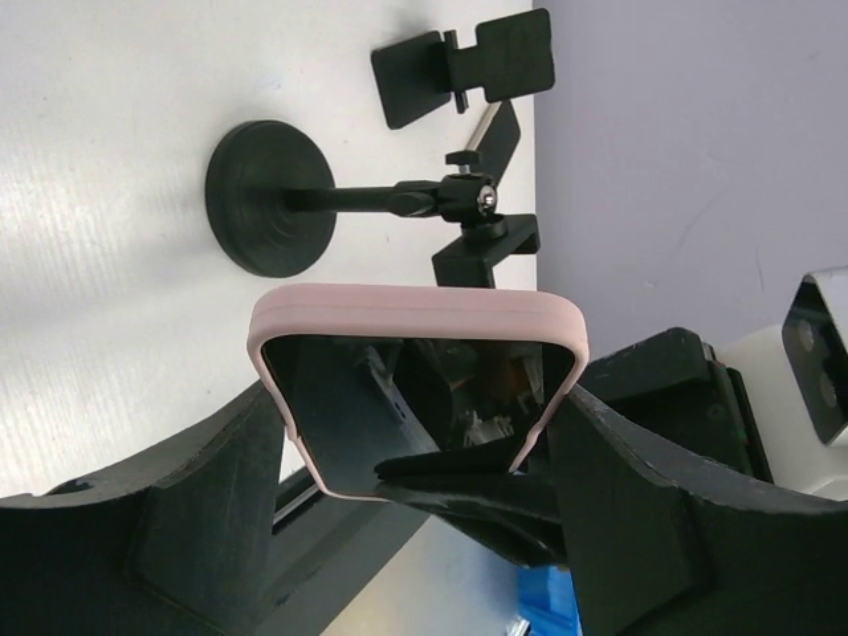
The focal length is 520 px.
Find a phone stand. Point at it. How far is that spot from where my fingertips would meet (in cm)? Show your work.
Where the fingertips would meet: at (421, 386), depth ≈ 14.9 cm
Phone stand: at (425, 69), depth ≈ 50.8 cm
Forward = object depth - fingertip depth = 50.8 - 14.9 = 35.9 cm
Right of the fingertips ≈ 0.0 cm
Down from the fingertips ≈ -26.9 cm
Distance = √(forward² + right² + down²) = √(35.9² + 0.0² + (-26.9)²) = 44.9 cm
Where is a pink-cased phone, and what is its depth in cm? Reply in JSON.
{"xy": [293, 310], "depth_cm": 10.4}
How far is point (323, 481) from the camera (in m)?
0.180
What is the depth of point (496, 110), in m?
0.638
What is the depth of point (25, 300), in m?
0.261
